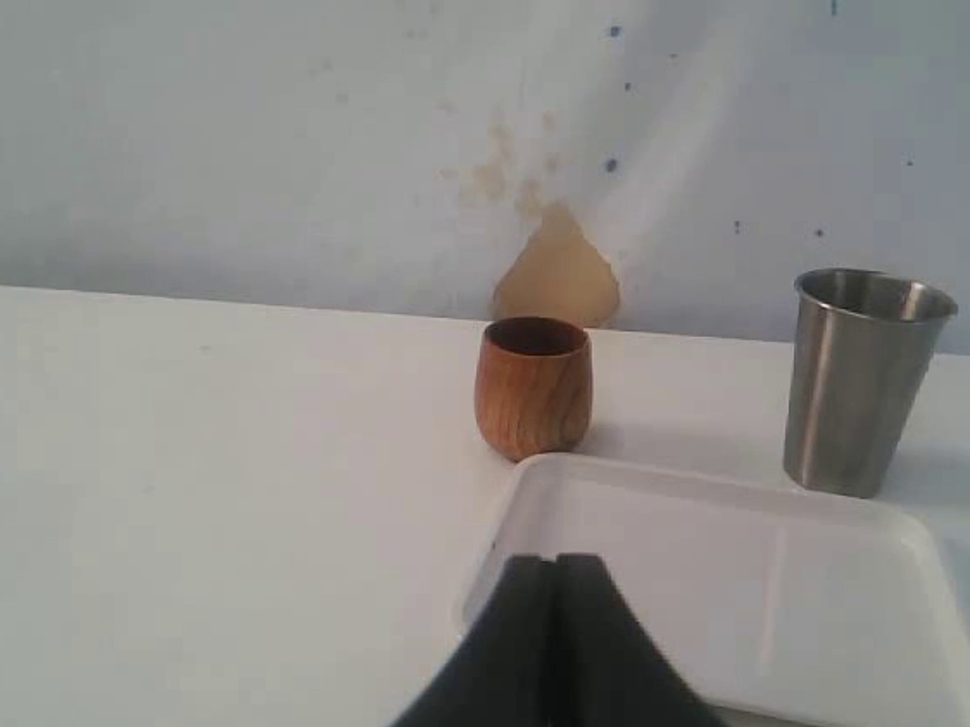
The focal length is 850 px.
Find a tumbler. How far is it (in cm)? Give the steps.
Location: (862, 380)
Opposite edges: (844, 495), (879, 273)
Size in the image = sqrt((879 - 844)**2 + (495 - 273)**2) = 225 px
True size ~ 13.0 cm
Depth = focal length * true size / size in the image = 850 * 13.0 / 225 = 49.1 cm
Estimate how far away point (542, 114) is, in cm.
69.2
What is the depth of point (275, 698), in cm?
35.2
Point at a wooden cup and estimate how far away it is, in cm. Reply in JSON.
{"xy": [535, 387], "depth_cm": 48.9}
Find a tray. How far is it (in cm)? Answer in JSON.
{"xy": [749, 691], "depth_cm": 35.9}
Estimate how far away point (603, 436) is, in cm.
56.9
